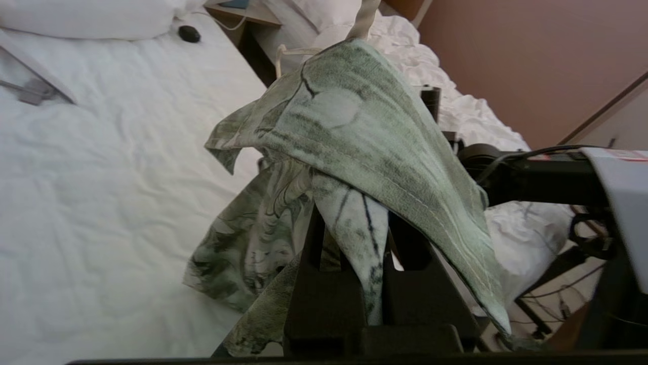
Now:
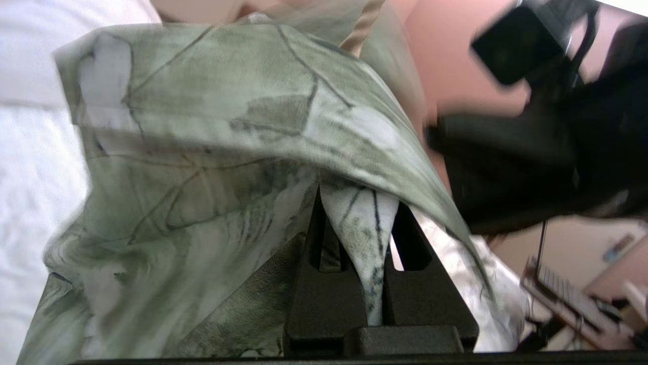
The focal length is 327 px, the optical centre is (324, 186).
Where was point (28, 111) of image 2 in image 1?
[119, 45]
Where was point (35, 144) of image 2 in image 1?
[133, 78]
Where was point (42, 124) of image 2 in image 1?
[133, 57]
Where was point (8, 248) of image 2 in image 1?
[143, 172]
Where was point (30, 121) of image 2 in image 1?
[123, 55]
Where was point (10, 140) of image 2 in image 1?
[115, 75]
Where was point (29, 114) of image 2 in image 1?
[120, 48]
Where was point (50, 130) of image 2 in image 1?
[140, 63]
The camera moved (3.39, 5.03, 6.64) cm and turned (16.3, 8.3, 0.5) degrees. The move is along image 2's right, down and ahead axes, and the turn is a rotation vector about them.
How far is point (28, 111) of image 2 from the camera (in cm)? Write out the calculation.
In image 1: (119, 45)
Lens distortion: small
Corrected for the turn = (119, 45) rotated by (-16.3, -8.3, -0.5) degrees = (66, 139)
Disparity in x = 66 − 28 = 38 px
Pixels from centre = 66 − 324 = -258 px
Depth = (focal length × move right − pixels from centre × move ahead) ÷ disparity = (327 × 3.39 − (-258) × 6.64) ÷ 38 = (1108.53 − (-1713.12)) ÷ 38 = 2821.65 ÷ 38 = 74.3 cm
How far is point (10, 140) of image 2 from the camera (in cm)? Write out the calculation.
In image 1: (115, 75)
Lens distortion: small
Corrected for the turn = (115, 75) rotated by (-16.3, -8.3, -0.5) degrees = (55, 168)
Disparity in x = 55 − 10 = 45 px
Pixels from centre = 55 − 324 = -269 px
Depth = (focal length × move right − pixels from centre × move ahead) ÷ disparity = (327 × 3.39 − (-269) × 6.64) ÷ 45 = (1108.53 − (-1786.16)) ÷ 45 = 2894.69 ÷ 45 = 64.3 cm
